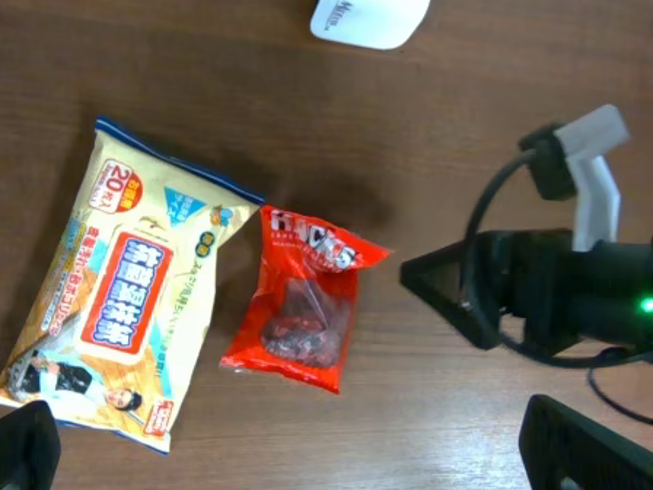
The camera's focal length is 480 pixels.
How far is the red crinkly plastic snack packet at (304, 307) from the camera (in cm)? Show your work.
Physical size ≈ 12.4 cm
Edge pixels: (286, 376), (327, 223)
Apparent size = √((327 − 286)² + (376 − 223)²) = 158 px
Depth = focal length × physical size ÷ apparent size = 480 × 12.4 ÷ 158 = 37.7 cm
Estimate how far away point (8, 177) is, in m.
0.358
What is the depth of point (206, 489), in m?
0.389
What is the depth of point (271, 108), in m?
0.410
